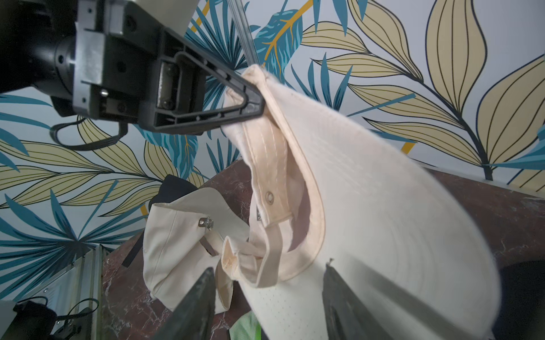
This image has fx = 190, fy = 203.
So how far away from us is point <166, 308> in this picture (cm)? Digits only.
37.9
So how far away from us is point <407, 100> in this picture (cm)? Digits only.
42.8
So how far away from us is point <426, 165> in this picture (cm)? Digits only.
46.4
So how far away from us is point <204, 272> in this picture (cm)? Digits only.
8.8
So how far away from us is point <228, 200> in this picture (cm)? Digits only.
56.6
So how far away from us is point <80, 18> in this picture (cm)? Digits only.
10.9
